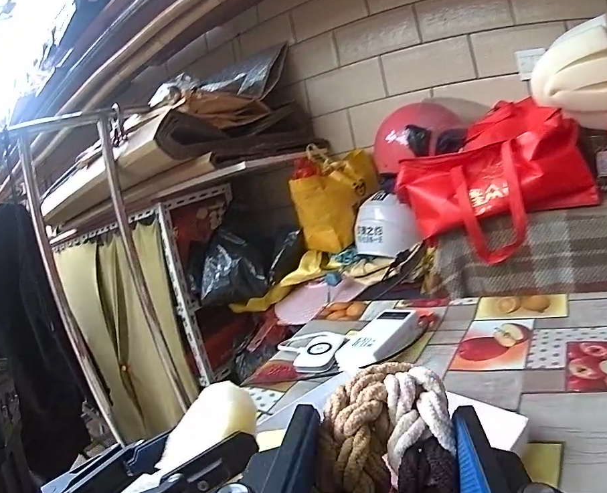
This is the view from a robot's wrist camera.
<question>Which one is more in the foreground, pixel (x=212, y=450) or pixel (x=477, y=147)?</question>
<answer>Pixel (x=212, y=450)</answer>
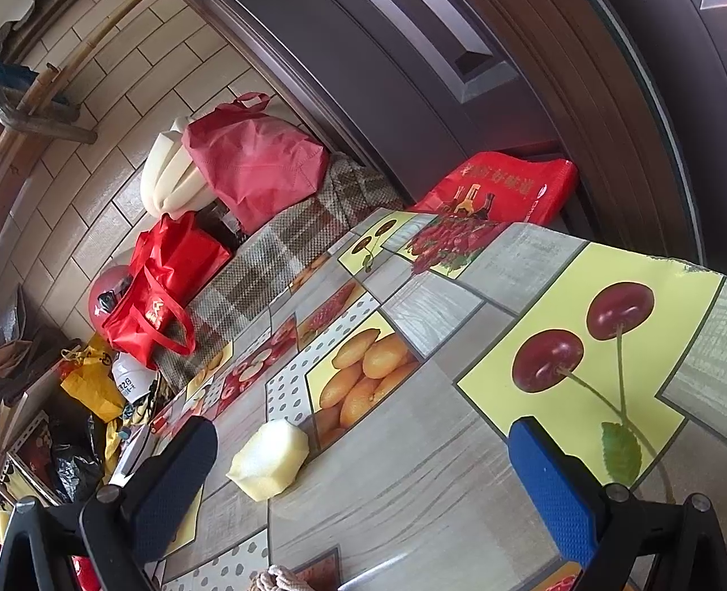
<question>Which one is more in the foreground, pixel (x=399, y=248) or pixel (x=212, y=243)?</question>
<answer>Pixel (x=399, y=248)</answer>
